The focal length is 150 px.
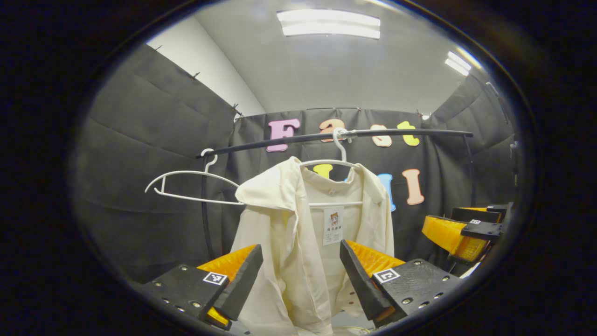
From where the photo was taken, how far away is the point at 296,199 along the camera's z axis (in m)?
0.227

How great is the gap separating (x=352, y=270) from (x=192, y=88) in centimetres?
134.1

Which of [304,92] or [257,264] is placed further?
[304,92]

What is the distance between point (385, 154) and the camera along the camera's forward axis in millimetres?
961

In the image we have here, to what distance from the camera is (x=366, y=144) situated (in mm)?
1047

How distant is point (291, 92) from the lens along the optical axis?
218.8 centimetres

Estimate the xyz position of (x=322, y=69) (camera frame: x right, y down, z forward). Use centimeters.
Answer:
(37.4, -166.3, 168.6)

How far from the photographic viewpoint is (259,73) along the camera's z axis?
1.742 meters

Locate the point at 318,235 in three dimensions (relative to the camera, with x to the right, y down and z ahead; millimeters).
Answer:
(42, 149, 270)

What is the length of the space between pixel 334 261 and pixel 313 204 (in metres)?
0.185

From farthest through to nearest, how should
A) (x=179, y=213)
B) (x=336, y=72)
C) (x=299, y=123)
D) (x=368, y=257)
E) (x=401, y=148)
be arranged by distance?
1. (x=336, y=72)
2. (x=299, y=123)
3. (x=401, y=148)
4. (x=179, y=213)
5. (x=368, y=257)

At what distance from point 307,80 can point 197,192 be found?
2.214m

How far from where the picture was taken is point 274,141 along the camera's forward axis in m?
0.393

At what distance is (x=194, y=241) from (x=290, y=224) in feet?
2.949

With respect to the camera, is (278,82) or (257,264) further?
(278,82)

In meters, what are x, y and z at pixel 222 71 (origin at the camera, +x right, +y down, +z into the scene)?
(-0.880, -1.318, 1.216)

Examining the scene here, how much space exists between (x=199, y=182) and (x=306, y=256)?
94.8 cm

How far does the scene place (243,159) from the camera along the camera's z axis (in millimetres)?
1136

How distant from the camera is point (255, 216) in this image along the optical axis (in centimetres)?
20.9

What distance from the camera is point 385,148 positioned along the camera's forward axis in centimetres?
98.0

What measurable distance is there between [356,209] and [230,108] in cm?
146.6

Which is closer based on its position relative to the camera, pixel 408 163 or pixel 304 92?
pixel 408 163

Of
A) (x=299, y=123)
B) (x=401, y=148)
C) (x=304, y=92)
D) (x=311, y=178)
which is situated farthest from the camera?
(x=304, y=92)
